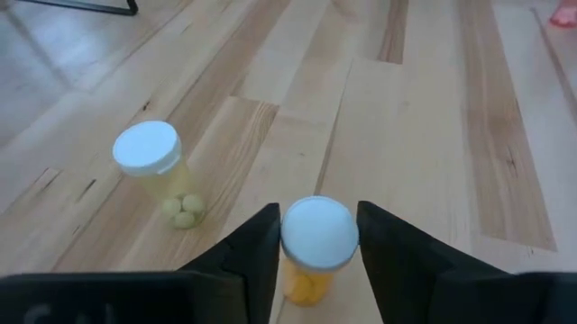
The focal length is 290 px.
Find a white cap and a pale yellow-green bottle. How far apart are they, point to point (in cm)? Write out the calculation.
White cap: at (319, 229), depth ~ 9.6 cm
Pale yellow-green bottle: at (147, 149), depth ~ 12.0 cm
Offset across the image ~ 7.4 cm
Depth offset = 12.0 - 9.6 = 2.4 cm
Distance = sqrt(offset across the image**2 + depth offset**2) = sqrt(7.4**2 + 2.4**2) = 7.8 cm
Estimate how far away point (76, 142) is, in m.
0.208
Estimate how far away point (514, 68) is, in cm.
25.2
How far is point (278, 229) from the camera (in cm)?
9.3
